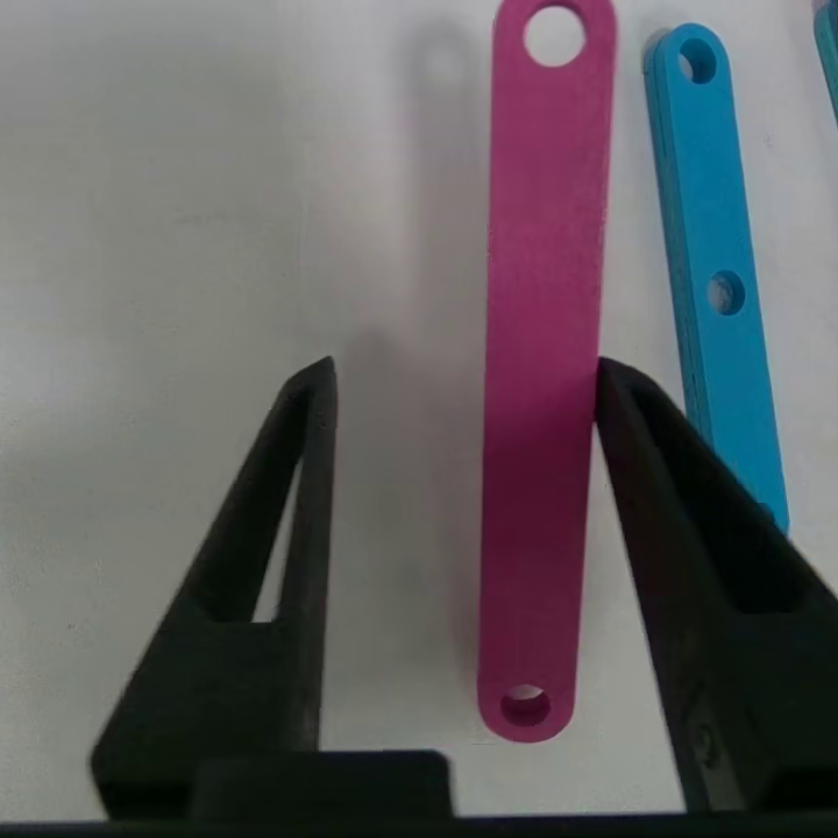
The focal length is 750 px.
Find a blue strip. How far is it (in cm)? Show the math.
Position in the image: (691, 103)
Edges: (670, 286), (754, 275)
Span in pixels = √((754 - 670)² + (286 - 275)²) = 85 px
True span ≈ 1.8 cm
Depth = focal length · true span / span in pixels = 750 · 1.8 / 85 = 15.9 cm
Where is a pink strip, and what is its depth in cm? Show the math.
Position in the image: (552, 100)
Edges: (486, 368), (594, 371)
Span in pixels = √((594 - 486)² + (371 - 368)²) = 108 px
True span ≈ 1.7 cm
Depth = focal length · true span / span in pixels = 750 · 1.7 / 108 = 11.8 cm
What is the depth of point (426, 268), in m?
0.146
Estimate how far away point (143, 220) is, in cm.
13.0
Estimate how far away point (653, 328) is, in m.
0.161
